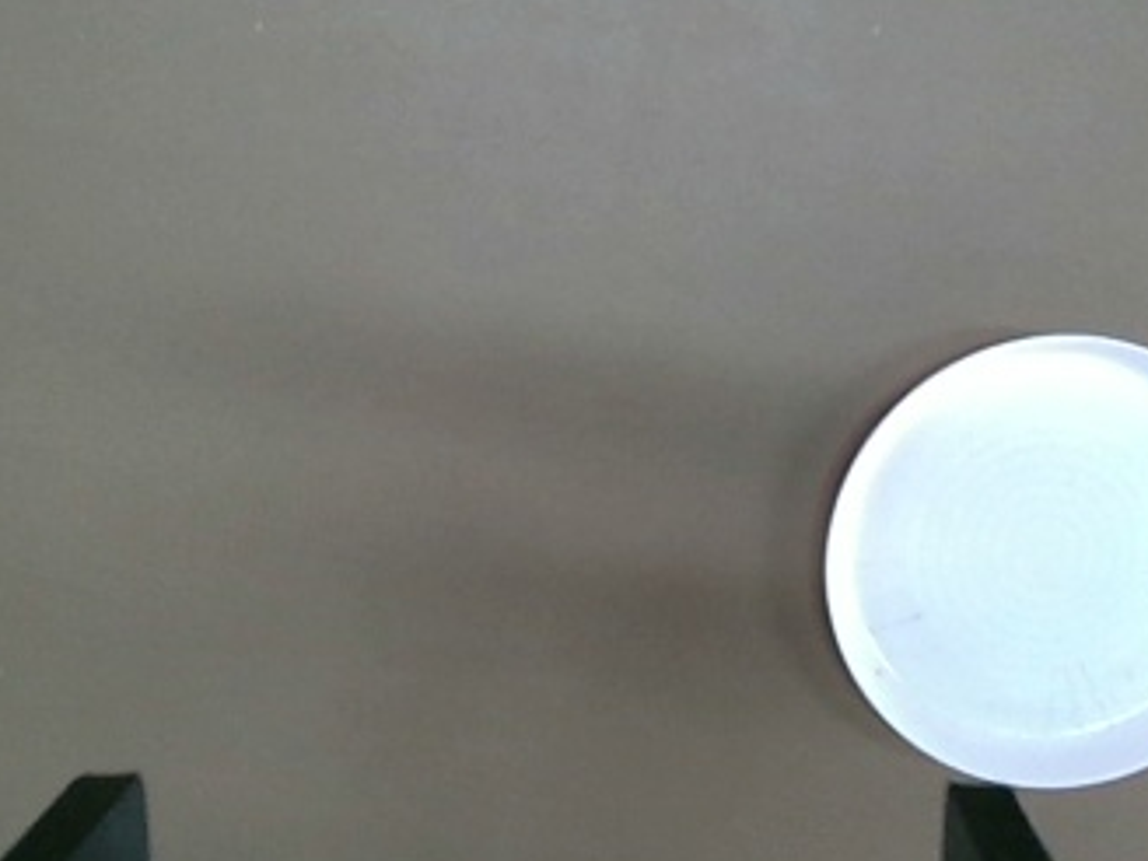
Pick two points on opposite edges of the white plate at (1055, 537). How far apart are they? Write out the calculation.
Actual span ≈ 18.4 cm
Edges: (1058, 337), (1058, 785)
Span in pixels = 785 − 337 = 448 px
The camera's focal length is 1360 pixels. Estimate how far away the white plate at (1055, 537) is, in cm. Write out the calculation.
Distance = focal length × actual span ÷ span in pixels = 1360 × 18.4 ÷ 448 = 55.9 cm
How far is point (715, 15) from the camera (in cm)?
53.1
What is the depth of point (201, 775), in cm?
56.2
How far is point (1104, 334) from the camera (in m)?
0.546
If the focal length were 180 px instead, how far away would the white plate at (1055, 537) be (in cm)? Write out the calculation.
Distance = focal length × actual span ÷ span in pixels = 180 × 18.4 ÷ 448 = 7.4 cm
